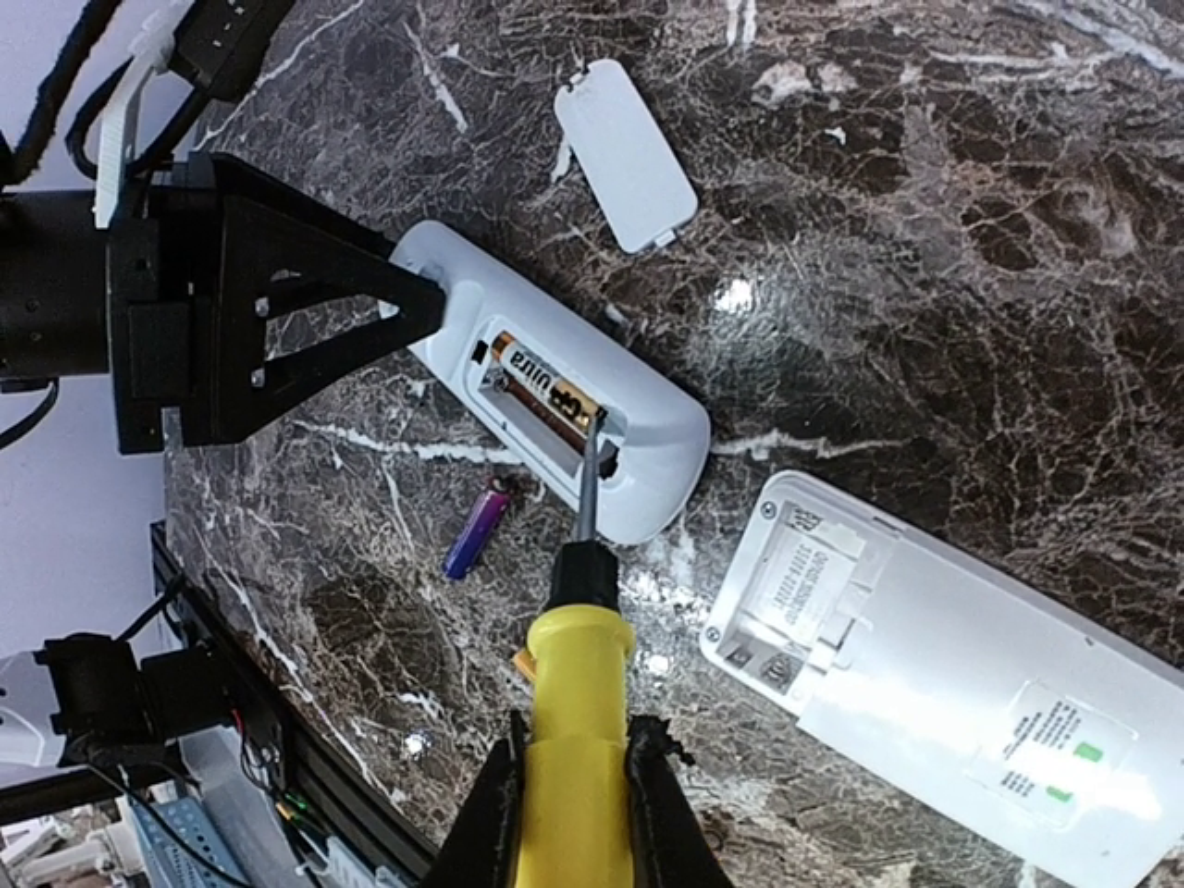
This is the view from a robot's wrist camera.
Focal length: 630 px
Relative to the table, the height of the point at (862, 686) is 0.016 m.
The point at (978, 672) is 0.017 m above the table.
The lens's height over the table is 0.153 m.
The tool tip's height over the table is 0.083 m.
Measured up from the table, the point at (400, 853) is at 0.000 m.
